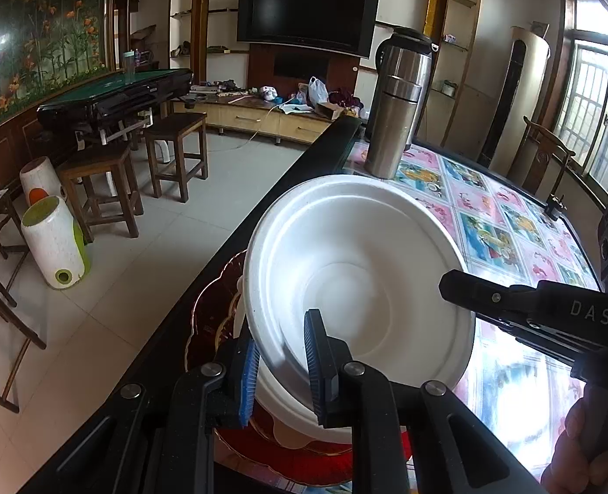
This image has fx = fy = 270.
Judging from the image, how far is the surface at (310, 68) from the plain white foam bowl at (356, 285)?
8 ft
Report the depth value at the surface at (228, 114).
7 ft
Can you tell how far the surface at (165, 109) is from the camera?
6 ft
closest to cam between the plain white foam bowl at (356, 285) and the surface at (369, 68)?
the plain white foam bowl at (356, 285)
